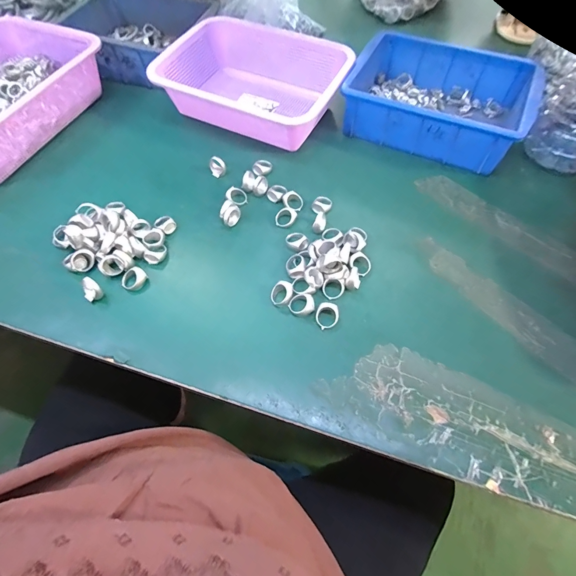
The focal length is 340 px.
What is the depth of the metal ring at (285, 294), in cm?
37.9
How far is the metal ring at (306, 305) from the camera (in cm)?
37.3
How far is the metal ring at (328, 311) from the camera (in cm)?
36.8
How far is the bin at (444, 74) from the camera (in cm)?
50.1
